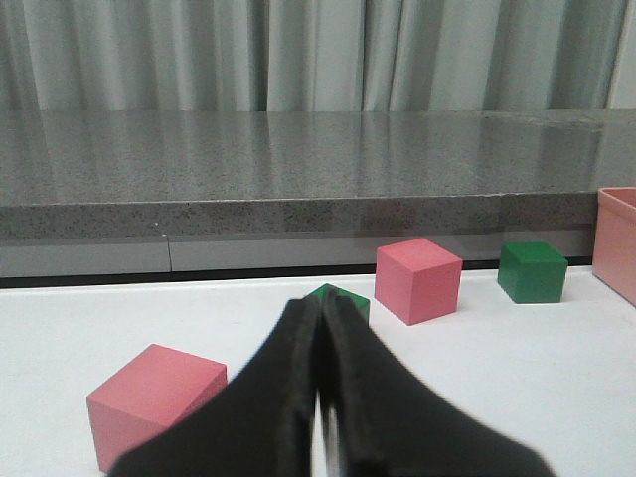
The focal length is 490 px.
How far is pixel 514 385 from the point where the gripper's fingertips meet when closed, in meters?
0.338

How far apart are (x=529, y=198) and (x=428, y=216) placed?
11.2cm

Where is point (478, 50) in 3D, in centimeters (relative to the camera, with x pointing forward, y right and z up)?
(111.7, 36.2, 38.1)

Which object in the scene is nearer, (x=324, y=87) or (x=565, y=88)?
(x=324, y=87)

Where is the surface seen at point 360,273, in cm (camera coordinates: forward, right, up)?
(56.7, 4.8, -6.4)

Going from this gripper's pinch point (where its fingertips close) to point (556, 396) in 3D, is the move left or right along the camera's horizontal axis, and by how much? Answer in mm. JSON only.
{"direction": "right", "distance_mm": 186}

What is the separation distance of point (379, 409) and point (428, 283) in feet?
1.338

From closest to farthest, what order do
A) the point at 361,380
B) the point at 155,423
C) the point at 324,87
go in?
the point at 361,380 < the point at 155,423 < the point at 324,87

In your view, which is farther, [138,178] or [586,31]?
[586,31]

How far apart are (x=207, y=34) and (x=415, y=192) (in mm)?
706

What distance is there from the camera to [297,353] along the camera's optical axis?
85 mm

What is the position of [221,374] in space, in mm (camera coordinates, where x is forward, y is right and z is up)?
(318, -63, -101)

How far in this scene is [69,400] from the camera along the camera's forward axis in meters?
0.375

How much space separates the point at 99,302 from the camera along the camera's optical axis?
502 mm

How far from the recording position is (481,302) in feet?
1.675

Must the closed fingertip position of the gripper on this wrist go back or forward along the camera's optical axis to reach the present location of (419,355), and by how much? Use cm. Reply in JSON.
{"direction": "forward", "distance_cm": 31.4}

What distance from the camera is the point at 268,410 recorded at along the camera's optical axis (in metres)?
0.067

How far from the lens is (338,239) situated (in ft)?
1.798

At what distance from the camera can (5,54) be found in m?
1.020

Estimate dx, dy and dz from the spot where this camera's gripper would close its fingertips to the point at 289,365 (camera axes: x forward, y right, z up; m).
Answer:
(-0.035, -0.004, 0.009)

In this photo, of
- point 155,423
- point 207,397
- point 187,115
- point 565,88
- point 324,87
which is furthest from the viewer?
point 565,88

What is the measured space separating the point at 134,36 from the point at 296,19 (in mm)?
338

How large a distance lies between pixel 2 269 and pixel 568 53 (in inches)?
47.45

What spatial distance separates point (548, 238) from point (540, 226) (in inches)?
1.01

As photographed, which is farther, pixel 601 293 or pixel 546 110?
pixel 546 110

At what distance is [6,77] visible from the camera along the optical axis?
1035mm

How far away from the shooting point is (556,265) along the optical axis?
0.489 meters
